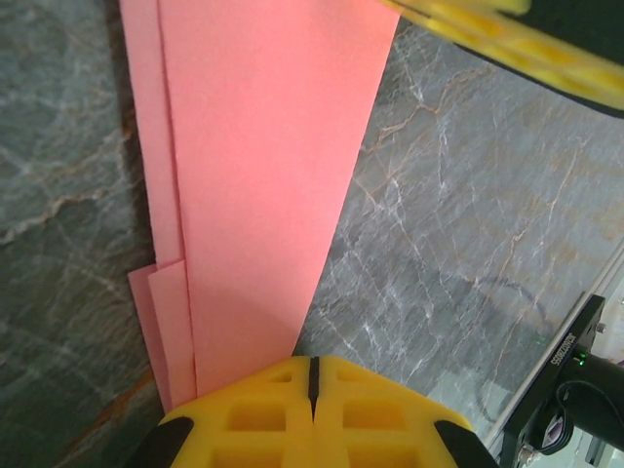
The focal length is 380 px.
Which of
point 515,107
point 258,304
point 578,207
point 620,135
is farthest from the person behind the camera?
point 620,135

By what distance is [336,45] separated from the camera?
0.07 m

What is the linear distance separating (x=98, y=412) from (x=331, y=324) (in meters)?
0.06

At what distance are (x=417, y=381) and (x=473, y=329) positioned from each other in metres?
0.04

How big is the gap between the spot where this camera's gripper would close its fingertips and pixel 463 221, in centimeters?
7.8

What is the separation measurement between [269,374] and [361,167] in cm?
5.0

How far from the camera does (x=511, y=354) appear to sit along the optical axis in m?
0.23

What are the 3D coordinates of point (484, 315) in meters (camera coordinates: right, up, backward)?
(0.081, -0.037, -0.175)

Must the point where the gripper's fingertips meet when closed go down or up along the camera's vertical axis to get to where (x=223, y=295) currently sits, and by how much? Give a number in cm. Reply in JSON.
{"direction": "up", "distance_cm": 2.4}

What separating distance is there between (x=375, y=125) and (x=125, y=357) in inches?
2.73

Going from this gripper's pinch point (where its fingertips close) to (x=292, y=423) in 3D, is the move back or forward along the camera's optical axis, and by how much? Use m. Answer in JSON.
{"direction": "back", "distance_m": 0.031}

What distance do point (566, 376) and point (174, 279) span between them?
1.170ft

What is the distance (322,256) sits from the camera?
8.6cm

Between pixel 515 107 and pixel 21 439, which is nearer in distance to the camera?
pixel 21 439

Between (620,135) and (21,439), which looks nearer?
(21,439)

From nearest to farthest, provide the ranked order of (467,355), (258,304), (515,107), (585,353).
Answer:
(258,304)
(515,107)
(467,355)
(585,353)

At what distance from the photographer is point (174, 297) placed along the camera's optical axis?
6.4cm

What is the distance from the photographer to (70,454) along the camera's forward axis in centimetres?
6.1

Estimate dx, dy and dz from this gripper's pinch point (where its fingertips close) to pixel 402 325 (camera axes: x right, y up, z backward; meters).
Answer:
(0.030, 0.005, -0.031)

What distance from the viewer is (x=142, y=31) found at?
0.165ft

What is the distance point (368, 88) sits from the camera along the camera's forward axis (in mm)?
81

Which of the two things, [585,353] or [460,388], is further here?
[585,353]

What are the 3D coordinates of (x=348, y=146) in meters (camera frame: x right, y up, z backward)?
(0.009, 0.019, -0.081)

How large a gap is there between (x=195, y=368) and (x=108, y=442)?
0.059 ft

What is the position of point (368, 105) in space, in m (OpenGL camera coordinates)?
(0.013, 0.028, -0.082)

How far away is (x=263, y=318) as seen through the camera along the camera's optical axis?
78mm

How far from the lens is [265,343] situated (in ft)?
0.27
